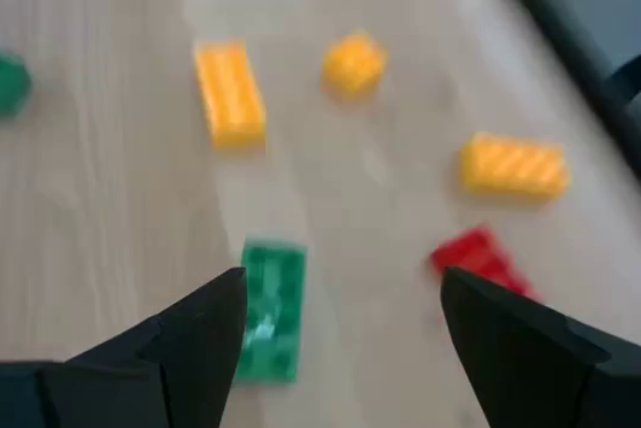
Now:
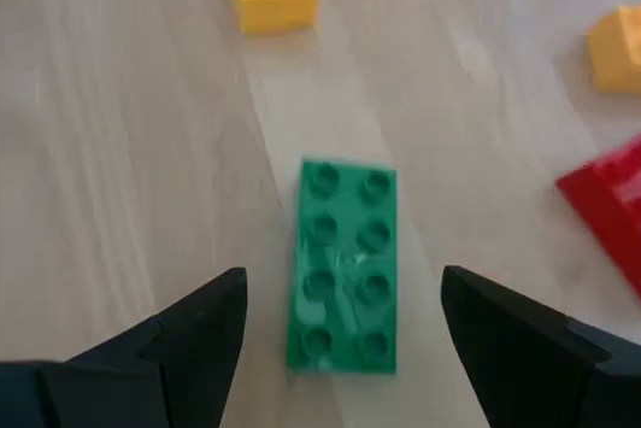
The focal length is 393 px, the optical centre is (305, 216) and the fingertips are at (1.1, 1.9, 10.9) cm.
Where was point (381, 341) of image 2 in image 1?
[286, 361]
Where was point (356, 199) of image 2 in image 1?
[276, 271]
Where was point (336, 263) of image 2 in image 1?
[261, 310]
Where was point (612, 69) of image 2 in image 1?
[472, 176]
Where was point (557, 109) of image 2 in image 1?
[435, 203]
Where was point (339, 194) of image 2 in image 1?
[265, 267]
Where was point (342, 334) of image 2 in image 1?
[261, 354]
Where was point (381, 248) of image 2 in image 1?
[291, 302]
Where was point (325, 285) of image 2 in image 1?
[253, 324]
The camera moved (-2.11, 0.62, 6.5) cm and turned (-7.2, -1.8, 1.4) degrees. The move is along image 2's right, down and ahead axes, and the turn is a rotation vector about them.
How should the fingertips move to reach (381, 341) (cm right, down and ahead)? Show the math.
Match in image 1: (286, 361)
Lens distortion: small
Without the rotation = (286, 361) rotated by (7.2, 1.8, -1.4) degrees = (302, 307)
Disparity in x = 302 - 381 = -79 px
Pixels from centre = 302 - 305 = -3 px
Depth = (focal length × move right - pixels from centre × move ahead) / disparity = (393 × (-2.11) - (-3) × 6.5) / (-79) = (-829.23 - (-19.5)) / (-79) = -809.73 / (-79) = 10.2 cm
Right of the camera = (x - centre x) × depth / focal length = (381 - 305) × 10.2 / 393 = 2.0 cm
Down from the camera = (y - centre y) × depth / focal length = (341 - 216) × 10.2 / 393 = 3.2 cm
Offset = (right, down, depth) - fingertips = (2.0, 3.2, 10.2) - (1.1, 1.9, 10.9) = (0.9, 1.3, -0.7) cm
Would closing now pinch that exact spot? maybe
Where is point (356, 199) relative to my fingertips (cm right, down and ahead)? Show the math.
Match in image 1: (276, 271)
Lens distortion: small
Without the rotation = (276, 271) rotated by (7.2, 1.8, -1.4) degrees = (289, 222)
Disparity in x = 289 - 356 = -67 px
Pixels from centre = 289 - 305 = -16 px
Depth = (focal length × move right - pixels from centre × move ahead) / disparity = (393 × (-2.11) - (-16) × 6.5) / (-67) = (-829.23 - (-104)) / (-67) = -725.23 / (-67) = 10.8 cm
Right of the camera = (x - centre x) × depth / focal length = (356 - 305) × 10.8 / 393 = 1.4 cm
Down from the camera = (y - centre y) × depth / focal length = (199 - 216) × 10.8 / 393 = -0.5 cm
Offset = (right, down, depth) - fingertips = (1.4, -0.5, 10.8) - (1.1, 1.9, 10.9) = (0.3, -2.4, -0.1) cm
Would closing now pinch that exact spot? no
